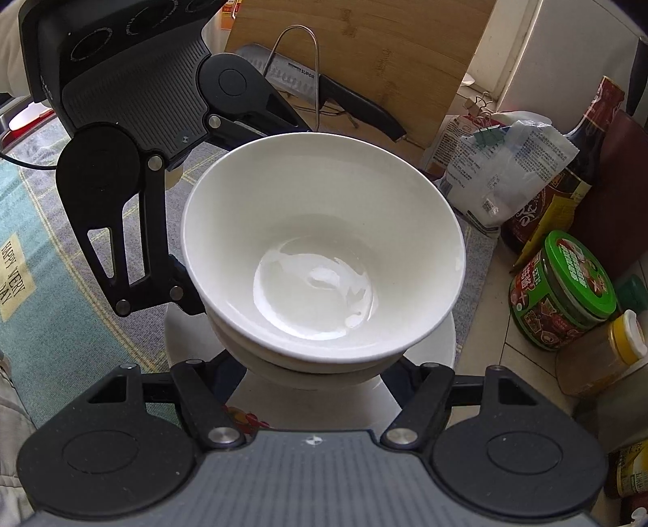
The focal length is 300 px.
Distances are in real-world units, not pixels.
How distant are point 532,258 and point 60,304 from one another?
18.08 inches

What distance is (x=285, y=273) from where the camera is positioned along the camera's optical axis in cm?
13.8

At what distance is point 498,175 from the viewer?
0.27 metres

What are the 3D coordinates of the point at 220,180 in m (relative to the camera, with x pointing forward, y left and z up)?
(0.114, 0.038, 0.040)

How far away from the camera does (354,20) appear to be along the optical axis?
0.885 feet

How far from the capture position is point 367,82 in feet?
1.00

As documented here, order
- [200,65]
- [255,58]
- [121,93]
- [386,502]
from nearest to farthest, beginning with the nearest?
[386,502], [121,93], [200,65], [255,58]

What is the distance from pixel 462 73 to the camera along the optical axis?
24.8 centimetres

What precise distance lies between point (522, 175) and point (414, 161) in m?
0.17

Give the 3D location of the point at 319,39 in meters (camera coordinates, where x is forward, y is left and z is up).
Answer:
(0.300, -0.008, 0.308)

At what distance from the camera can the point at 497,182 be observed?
0.27m

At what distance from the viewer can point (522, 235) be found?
11.28 inches

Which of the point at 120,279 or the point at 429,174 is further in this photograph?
the point at 429,174

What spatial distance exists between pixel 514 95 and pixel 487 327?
0.30 m

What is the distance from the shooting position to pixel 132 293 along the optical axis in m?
0.12

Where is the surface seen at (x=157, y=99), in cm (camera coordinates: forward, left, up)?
(11.1, 7.4, 8.5)

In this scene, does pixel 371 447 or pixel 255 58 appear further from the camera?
pixel 255 58

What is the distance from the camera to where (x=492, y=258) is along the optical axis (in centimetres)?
29.2

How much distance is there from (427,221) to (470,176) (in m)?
0.23

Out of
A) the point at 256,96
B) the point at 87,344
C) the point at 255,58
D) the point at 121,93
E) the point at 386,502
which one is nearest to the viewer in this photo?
the point at 386,502

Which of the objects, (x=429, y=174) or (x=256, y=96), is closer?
(x=256, y=96)

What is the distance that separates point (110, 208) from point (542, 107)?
1.483ft

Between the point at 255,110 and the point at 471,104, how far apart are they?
293mm
